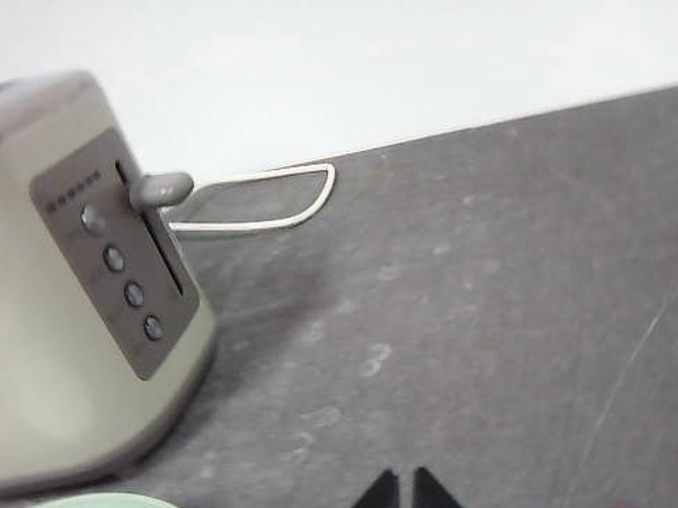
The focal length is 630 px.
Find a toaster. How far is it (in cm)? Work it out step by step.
Position in the image: (79, 324)
Edges: (78, 72), (78, 480)
Apparent size = 480 - 72 = 408 px
True size ≈ 20.6 cm
Depth = focal length · true size / apparent size = 630 · 20.6 / 408 = 31.8 cm
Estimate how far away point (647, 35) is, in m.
0.623
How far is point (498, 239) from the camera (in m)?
0.461
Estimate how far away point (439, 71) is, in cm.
65.9
